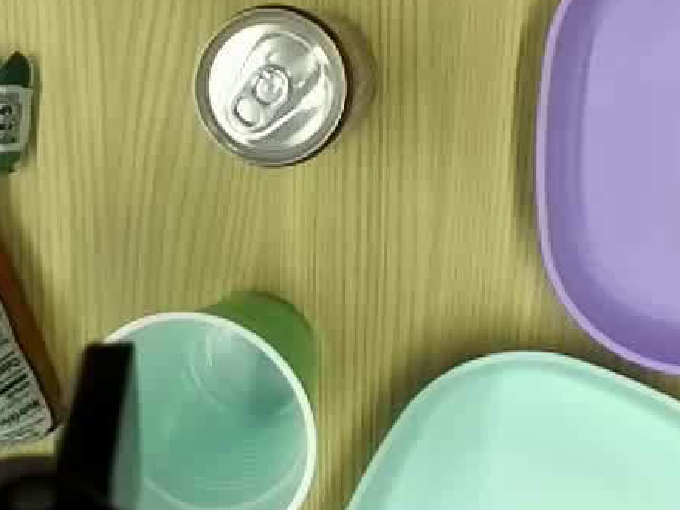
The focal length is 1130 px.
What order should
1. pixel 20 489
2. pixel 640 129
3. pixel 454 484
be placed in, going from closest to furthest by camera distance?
pixel 20 489 → pixel 640 129 → pixel 454 484

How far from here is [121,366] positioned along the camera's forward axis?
0.144 metres

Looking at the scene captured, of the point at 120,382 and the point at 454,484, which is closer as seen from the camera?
the point at 120,382

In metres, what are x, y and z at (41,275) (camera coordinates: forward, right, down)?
(0.523, -0.142, 0.010)

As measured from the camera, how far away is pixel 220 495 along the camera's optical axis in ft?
1.467

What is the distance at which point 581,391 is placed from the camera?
0.497 m

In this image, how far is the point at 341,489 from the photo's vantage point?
52.4cm

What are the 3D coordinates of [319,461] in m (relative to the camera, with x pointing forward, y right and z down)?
(0.523, -0.010, 0.095)

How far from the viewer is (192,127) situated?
1.648 ft

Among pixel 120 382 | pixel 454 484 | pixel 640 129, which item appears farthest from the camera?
pixel 454 484

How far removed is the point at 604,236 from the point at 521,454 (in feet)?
0.337

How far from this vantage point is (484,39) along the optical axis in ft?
1.581

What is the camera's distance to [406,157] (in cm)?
49.4

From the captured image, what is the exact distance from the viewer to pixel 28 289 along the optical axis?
0.525 m

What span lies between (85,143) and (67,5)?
2.45 inches

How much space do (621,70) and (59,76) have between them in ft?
0.800

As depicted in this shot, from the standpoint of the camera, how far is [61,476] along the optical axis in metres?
0.115

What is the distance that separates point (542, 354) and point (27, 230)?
0.240 meters

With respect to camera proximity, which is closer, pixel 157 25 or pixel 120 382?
pixel 120 382

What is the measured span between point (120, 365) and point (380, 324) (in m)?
0.367

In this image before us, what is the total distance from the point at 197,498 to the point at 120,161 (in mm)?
160

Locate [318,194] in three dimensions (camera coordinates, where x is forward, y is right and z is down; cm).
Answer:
(50.1, -1.0, -2.7)

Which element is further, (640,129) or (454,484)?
(454,484)
